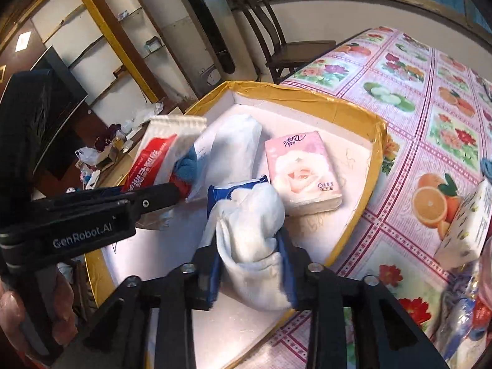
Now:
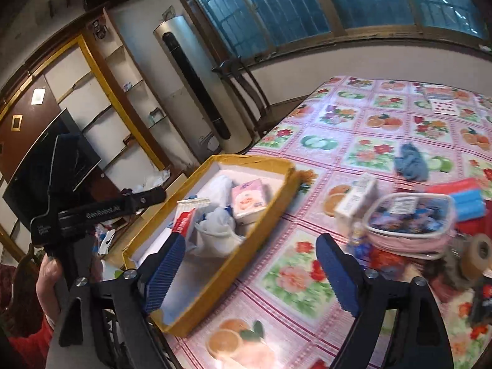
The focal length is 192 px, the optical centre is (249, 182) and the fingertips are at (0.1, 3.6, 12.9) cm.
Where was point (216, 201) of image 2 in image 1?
[233, 159]
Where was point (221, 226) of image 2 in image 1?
[266, 242]
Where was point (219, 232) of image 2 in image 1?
[260, 265]
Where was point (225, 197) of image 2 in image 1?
[251, 155]
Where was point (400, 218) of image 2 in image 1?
out of view
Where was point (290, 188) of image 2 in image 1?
[380, 166]
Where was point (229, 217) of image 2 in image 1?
[282, 214]
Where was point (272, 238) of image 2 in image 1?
[347, 252]
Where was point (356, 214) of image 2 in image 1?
[481, 250]
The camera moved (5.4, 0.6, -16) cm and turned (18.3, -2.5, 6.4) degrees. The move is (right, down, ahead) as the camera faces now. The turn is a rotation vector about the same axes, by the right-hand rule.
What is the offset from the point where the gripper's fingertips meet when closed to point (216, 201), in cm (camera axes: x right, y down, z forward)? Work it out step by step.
Same point in image 1: (233, 159)
Lens distortion: small
With the camera's turn undone = (233, 159) rotated by (-18.3, 2.5, -6.4) degrees = (242, 222)
Parallax in x = 242 − 216 = 26 px
Pixels from centre = 242 − 249 = -7 px
Depth = (focal length × move right − pixels from centre × move ahead) ÷ parallax = (192 × 5.4 − (-7) × (-16)) ÷ 26 = (1036.8 − 112) ÷ 26 = 924.8 ÷ 26 = 35.6 cm
Right of the camera = (x − centre x) × depth ÷ focal length = (216 − 249) × 35.6 ÷ 192 = -6.1 cm
Down from the camera = (y − centre y) × depth ÷ focal length = (201 − 182) × 35.6 ÷ 192 = 3.5 cm
Offset = (right, down, depth) − fingertips = (-6.1, 3.5, 35.6) − (0.1, 3.6, 12.9) = (-6.2, -0.1, 22.7) cm
Between the fingers? no
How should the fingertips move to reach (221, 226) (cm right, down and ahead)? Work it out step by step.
Same point in image 1: (266, 242)
Lens distortion: small
With the camera's turn undone = (266, 242) rotated by (-18.3, 2.5, -6.4) degrees = (290, 317)
Parallax in y = 317 − 226 = 91 px
Pixels from centre = 317 − 182 = 135 px
Depth = (focal length × move down − pixels from centre × move ahead) ÷ parallax = (192 × 0.6 − 135 × (-16)) ÷ 91 = (115.2 − (-2160)) ÷ 91 = 2275.2 ÷ 91 = 25.0 cm
Right of the camera ≈ -3.7 cm
Down from the camera ≈ 5.9 cm
Offset = (right, down, depth) − fingertips = (-3.7, 5.9, 25.0) − (0.1, 3.6, 12.9) = (-3.8, 2.3, 12.1) cm
Between the fingers? no
